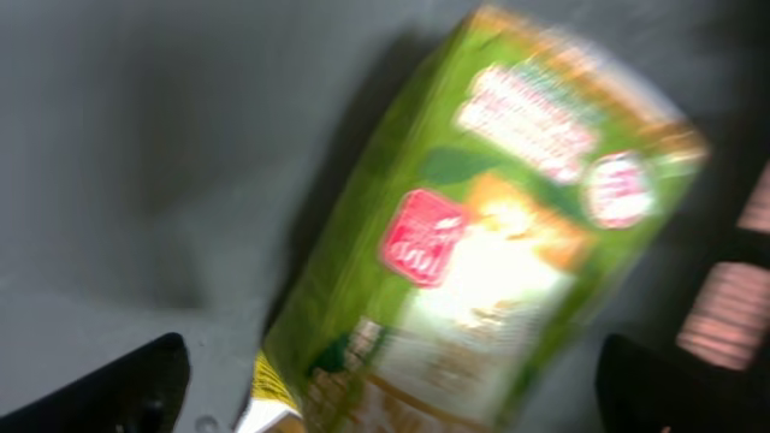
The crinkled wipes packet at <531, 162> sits 57 millimeters from the gripper's fingertips.
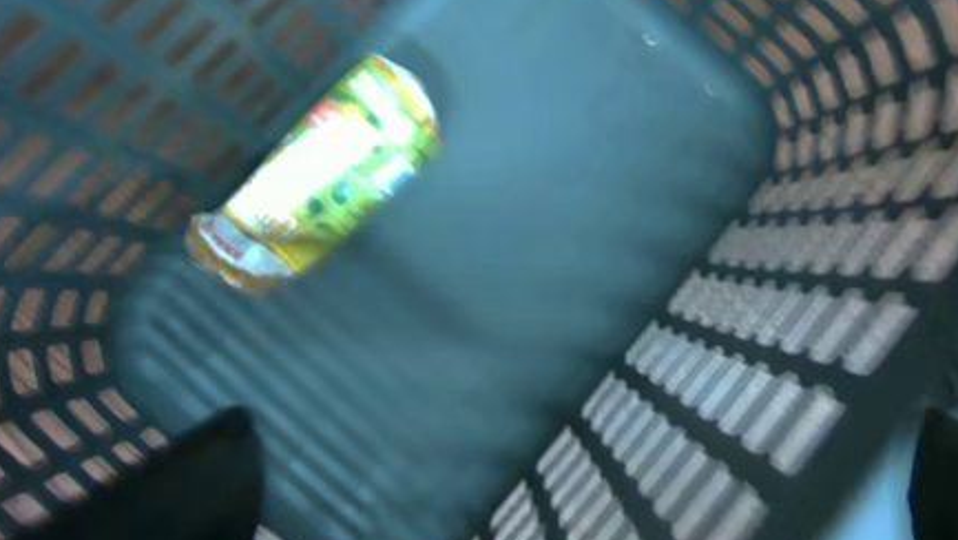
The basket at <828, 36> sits 295 millimeters from the gripper's fingertips.
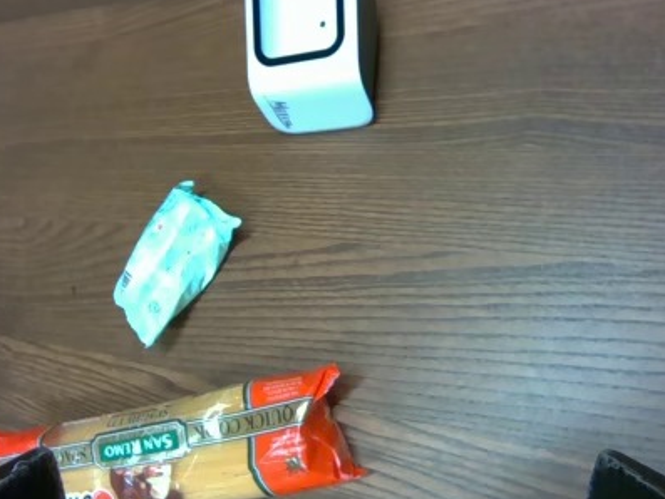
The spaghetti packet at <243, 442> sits 276 millimeters from the gripper's fingertips.
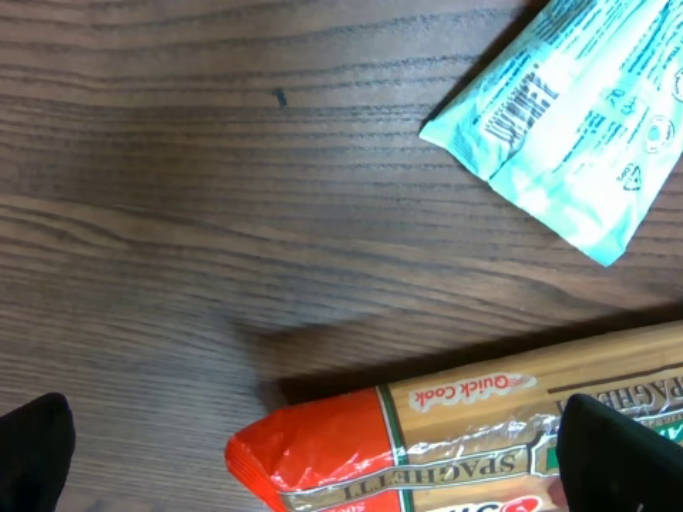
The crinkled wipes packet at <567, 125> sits 136 millimeters from the gripper's fingertips.
